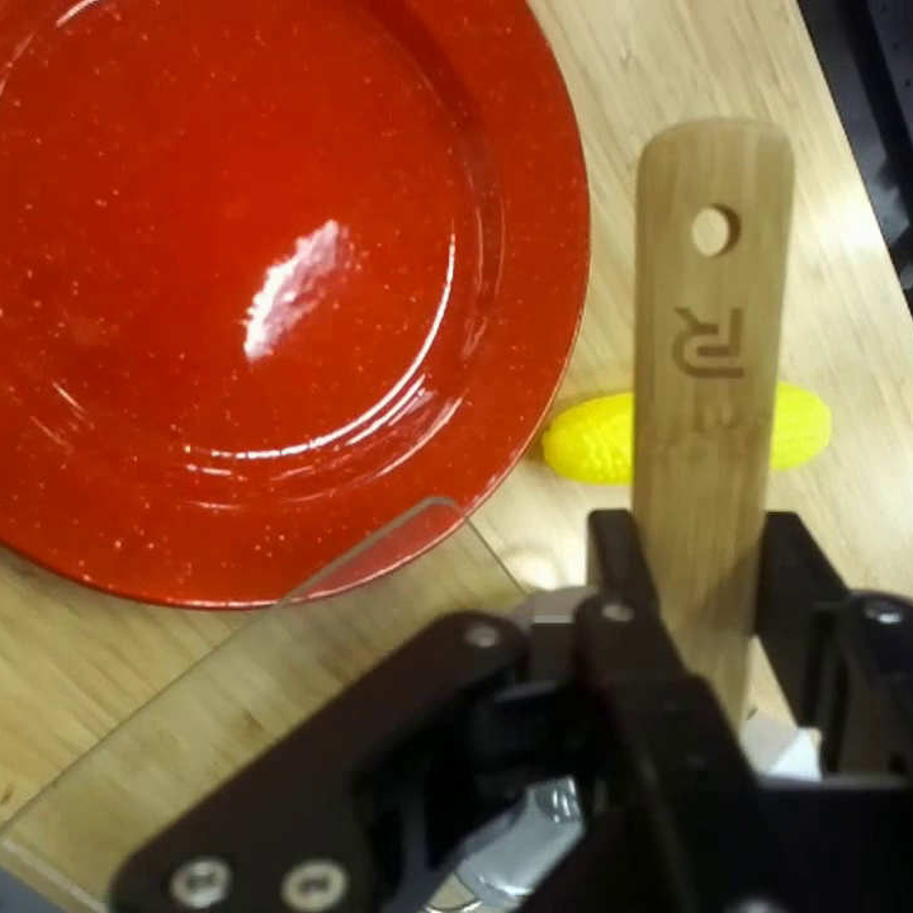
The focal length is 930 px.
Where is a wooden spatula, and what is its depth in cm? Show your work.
Location: (709, 331)
Opposite edges: (635, 416), (772, 424)
Span in pixels = √((772 - 635)² + (424 - 416)²) = 137 px
Actual span ≈ 2.3 cm
Depth = focal length · actual span / span in pixels = 930 · 2.3 / 137 = 15.6 cm
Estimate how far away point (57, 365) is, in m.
0.296
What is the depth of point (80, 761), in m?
0.319
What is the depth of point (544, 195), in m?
0.368
